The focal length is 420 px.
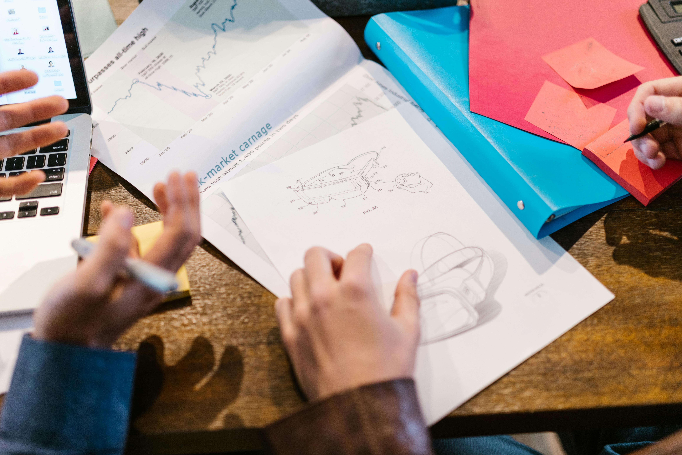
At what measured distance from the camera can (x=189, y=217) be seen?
1.19ft

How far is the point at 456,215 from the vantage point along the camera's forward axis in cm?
52

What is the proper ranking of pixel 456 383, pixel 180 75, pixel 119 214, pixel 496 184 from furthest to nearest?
pixel 180 75
pixel 496 184
pixel 456 383
pixel 119 214

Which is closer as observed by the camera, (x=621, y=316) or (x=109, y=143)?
(x=621, y=316)

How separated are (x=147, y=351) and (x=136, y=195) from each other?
218mm

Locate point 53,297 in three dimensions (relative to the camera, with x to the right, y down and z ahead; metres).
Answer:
(-0.23, 0.06, 0.34)

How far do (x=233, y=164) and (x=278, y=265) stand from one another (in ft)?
0.57

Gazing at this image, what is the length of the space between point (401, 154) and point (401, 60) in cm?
16

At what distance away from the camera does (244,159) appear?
1.89ft

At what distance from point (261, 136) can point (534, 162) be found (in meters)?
0.37

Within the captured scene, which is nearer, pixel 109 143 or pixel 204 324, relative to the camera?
pixel 204 324

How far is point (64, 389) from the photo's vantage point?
353mm

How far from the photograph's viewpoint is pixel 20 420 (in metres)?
0.35

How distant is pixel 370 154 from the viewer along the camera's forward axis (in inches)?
22.3

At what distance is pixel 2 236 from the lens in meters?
0.47

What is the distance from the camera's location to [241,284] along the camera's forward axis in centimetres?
48

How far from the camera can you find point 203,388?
411 mm

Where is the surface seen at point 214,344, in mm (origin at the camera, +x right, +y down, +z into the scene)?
(-133, 123, 438)

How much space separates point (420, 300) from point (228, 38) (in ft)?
1.67

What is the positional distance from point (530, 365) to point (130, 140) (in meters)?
0.58

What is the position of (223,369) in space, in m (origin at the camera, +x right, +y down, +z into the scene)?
(-0.12, 0.14, 0.42)

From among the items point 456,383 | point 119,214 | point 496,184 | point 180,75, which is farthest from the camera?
point 180,75
